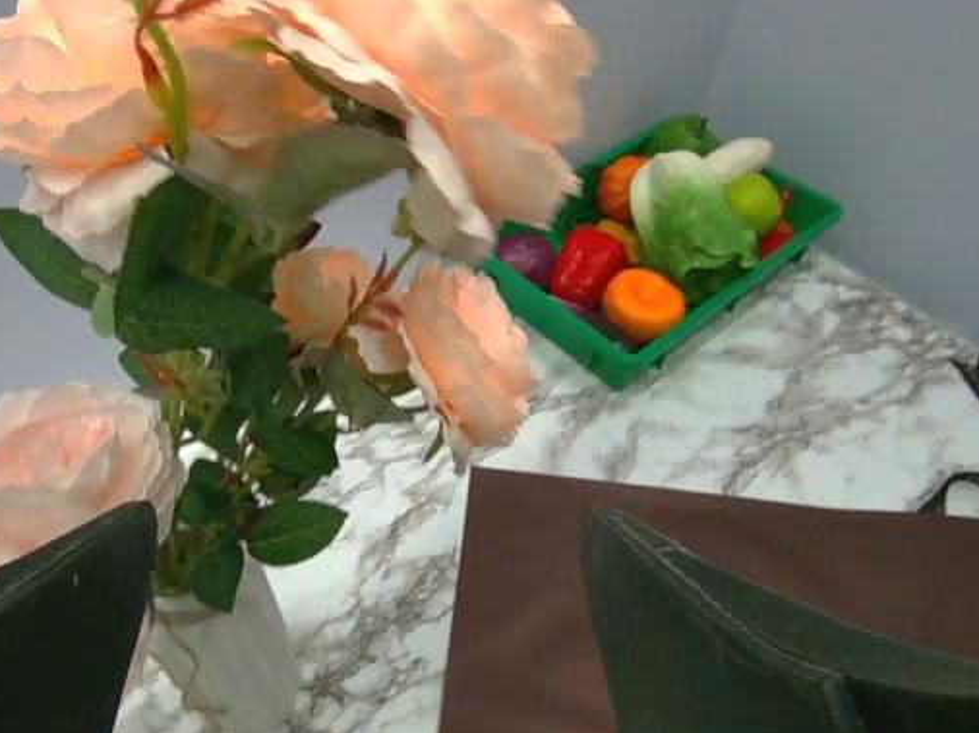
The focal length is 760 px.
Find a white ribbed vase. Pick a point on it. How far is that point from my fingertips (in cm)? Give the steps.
Where the fingertips would meet: pixel (363, 520), depth: about 14.9 cm
White ribbed vase: pixel (233, 666), depth: about 45.7 cm
Ahead = object depth - fingertip depth = 45.7 - 14.9 = 30.8 cm
Right of the fingertips: about -9.2 cm
Down from the fingertips: about 12.7 cm
Straight-line distance = sqrt(ahead^2 + right^2 + down^2) = sqrt(30.8^2 + (-9.2)^2 + 12.7^2) = 34.6 cm
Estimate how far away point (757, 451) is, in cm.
72.4
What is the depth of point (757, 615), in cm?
8.9
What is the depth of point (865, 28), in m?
0.776
